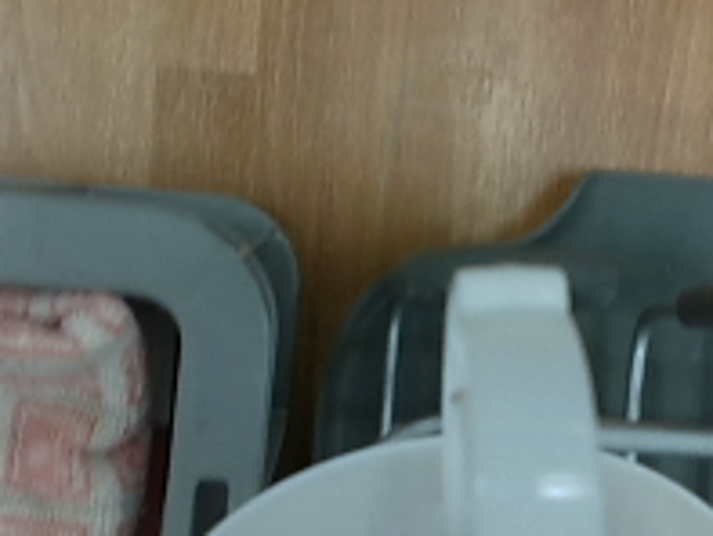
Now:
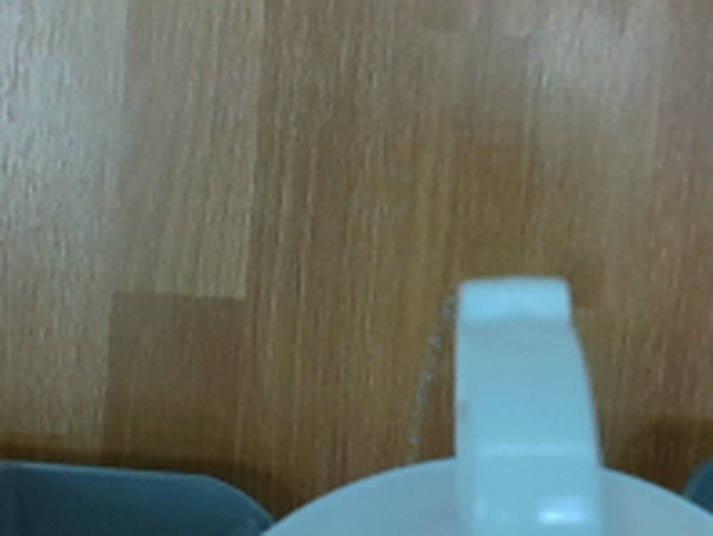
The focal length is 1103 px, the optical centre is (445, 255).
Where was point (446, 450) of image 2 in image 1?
[406, 191]
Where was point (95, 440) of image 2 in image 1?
[144, 182]
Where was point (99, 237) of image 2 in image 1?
[146, 25]
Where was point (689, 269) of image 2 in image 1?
[581, 51]
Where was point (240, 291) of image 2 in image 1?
[252, 68]
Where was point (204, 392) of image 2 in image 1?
[226, 143]
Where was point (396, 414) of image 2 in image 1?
[369, 160]
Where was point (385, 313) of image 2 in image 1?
[360, 84]
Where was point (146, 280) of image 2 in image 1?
[182, 58]
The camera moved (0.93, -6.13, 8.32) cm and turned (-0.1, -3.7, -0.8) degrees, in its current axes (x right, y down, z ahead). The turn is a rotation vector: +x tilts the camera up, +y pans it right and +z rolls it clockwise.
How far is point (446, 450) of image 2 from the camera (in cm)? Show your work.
Same point in image 1: (406, 191)
Lens distortion: small
With the camera's turn undone = (406, 191) rotated by (0.1, 3.7, 0.8) degrees = (478, 189)
Parallax in y = 189 - 450 = -261 px
Pixels from centre = 189 - 255 = -66 px
Depth = (focal length · move down - pixels from centre · move ahead) / parallax = (1103 · (-6.13) - (-66) · 8.32) / (-261) = (-6761.39 - (-549.12)) / (-261) = -6212.27 / (-261) = 23.8 cm
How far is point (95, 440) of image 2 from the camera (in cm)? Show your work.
Same point in image 1: (144, 182)
Lens distortion: small
With the camera's turn undone = (144, 182) rotated by (0.1, 3.7, 0.8) degrees = (220, 178)
Parallax in y = 178 - 440 = -262 px
Pixels from centre = 178 - 255 = -77 px
Depth = (focal length · move down - pixels from centre · move ahead) / parallax = (1103 · (-6.13) - (-77) · 8.32) / (-262) = (-6761.39 - (-640.64)) / (-262) = -6120.75 / (-262) = 23.4 cm
